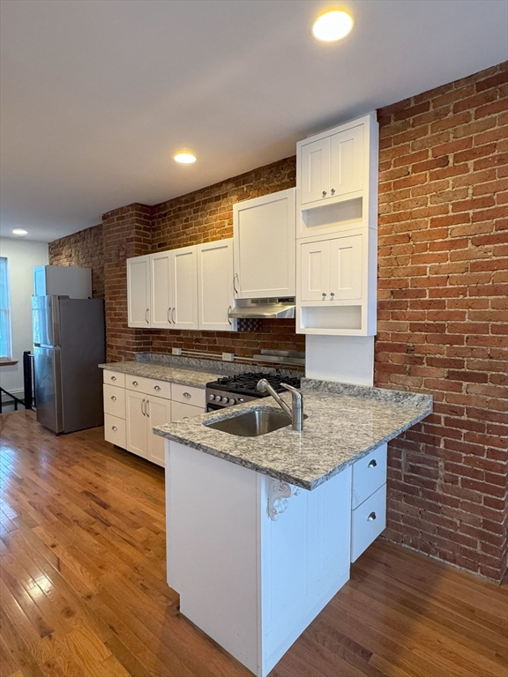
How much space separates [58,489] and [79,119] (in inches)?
109

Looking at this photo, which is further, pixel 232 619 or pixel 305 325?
pixel 305 325

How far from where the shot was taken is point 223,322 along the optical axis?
3.17m

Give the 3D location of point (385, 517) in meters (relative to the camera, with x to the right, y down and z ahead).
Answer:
(0.83, 1.13, 2.36)

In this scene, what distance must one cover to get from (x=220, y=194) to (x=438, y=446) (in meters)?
2.78

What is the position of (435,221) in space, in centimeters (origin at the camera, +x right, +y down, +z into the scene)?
(101, -65, 209)

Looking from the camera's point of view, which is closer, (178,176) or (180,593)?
(180,593)

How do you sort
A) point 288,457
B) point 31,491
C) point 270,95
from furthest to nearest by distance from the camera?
1. point 31,491
2. point 270,95
3. point 288,457

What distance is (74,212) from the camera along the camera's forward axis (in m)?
4.58

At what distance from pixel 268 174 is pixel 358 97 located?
1.11m

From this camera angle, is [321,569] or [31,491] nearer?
[321,569]

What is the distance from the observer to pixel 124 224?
431 centimetres

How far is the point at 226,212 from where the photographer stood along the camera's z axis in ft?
11.4

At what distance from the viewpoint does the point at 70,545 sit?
2355 millimetres

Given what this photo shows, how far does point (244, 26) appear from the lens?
1.58 metres

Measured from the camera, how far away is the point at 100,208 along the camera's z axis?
14.4ft

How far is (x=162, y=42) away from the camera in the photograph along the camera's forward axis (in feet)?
5.52

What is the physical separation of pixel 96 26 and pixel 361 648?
287 centimetres

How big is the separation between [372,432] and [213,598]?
3.27 ft

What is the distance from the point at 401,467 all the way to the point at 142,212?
144 inches

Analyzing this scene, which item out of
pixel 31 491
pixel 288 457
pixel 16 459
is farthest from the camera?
pixel 16 459

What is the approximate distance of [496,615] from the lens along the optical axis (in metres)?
1.78

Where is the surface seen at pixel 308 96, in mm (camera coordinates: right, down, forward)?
(305, -1361, 2109)
